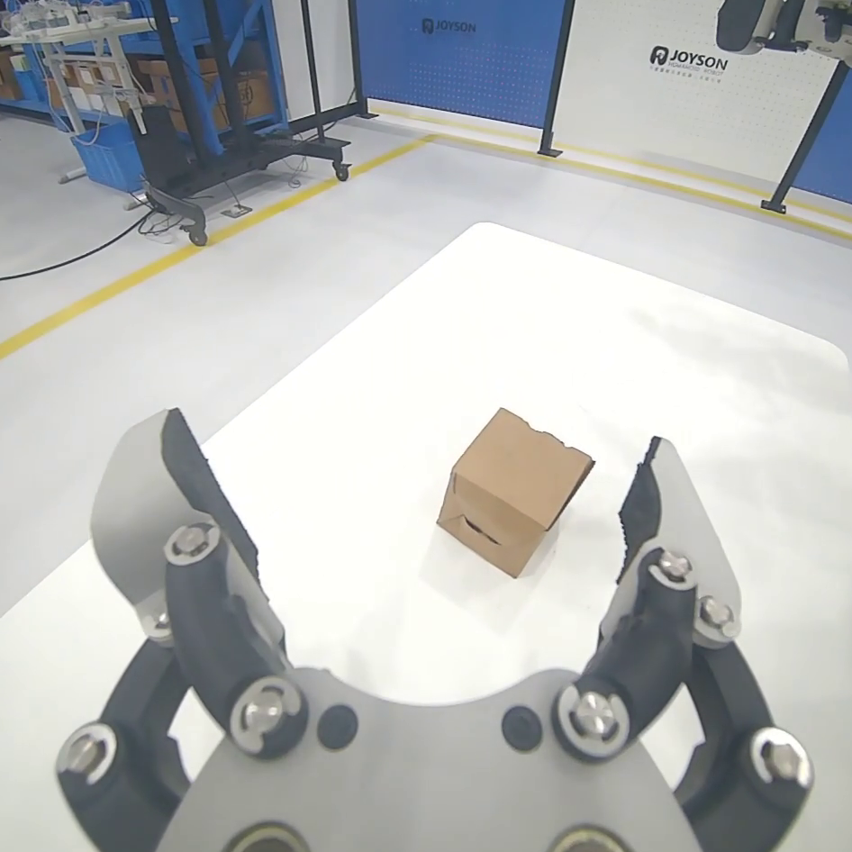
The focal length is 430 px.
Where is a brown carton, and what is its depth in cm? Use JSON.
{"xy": [515, 476], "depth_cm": 30.6}
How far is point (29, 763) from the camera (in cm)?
23.7
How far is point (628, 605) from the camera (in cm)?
8.2
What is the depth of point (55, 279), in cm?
169.5
